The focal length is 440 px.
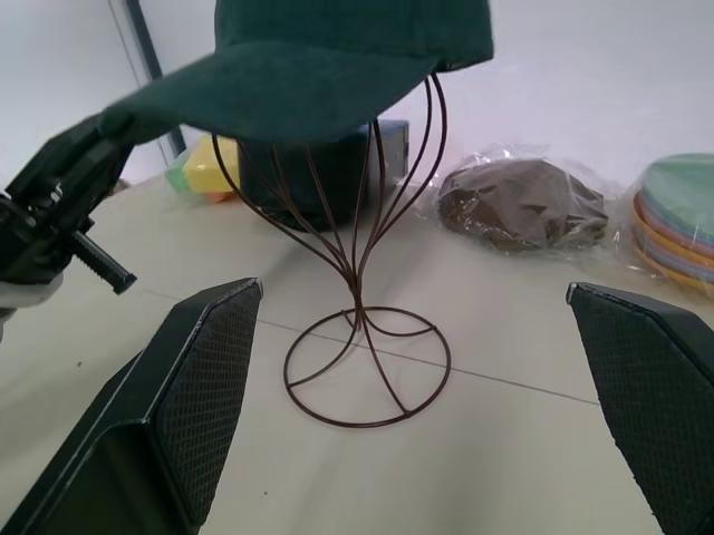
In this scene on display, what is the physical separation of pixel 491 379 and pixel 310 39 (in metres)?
0.29

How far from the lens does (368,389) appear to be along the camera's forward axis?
1.244 feet

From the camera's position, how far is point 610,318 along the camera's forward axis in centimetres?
8.5

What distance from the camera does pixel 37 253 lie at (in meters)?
0.26

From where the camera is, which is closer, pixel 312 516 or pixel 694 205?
pixel 312 516

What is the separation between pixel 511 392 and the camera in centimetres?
35.7

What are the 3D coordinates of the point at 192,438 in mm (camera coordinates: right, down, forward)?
(-24, 26, 67)

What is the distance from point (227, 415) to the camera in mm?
82

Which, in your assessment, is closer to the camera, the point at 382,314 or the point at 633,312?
the point at 633,312

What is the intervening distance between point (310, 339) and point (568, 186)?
369 millimetres

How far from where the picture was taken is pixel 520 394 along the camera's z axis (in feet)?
1.16

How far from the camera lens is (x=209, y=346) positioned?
7.2cm

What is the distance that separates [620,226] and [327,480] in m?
0.42

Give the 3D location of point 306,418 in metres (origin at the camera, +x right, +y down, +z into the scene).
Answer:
(-0.038, 0.123, 0.359)

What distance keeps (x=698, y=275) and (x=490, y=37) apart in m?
0.30

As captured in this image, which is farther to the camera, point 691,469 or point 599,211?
point 599,211

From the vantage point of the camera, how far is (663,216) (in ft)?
1.40
